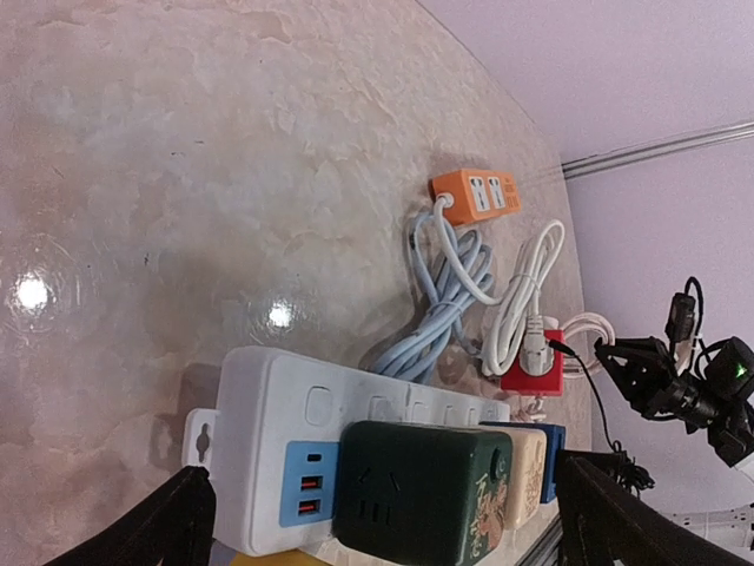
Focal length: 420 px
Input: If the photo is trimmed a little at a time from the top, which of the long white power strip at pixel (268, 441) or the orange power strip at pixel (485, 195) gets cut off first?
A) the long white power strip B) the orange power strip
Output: B) the orange power strip
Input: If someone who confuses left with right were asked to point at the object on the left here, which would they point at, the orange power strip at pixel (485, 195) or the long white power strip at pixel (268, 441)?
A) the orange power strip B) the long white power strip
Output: A) the orange power strip
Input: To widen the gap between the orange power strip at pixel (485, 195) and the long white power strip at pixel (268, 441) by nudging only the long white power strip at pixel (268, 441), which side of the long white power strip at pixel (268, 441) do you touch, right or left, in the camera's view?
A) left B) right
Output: B) right
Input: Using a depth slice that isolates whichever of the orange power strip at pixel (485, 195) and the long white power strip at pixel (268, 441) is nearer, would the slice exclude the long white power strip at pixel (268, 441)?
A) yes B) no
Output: B) no
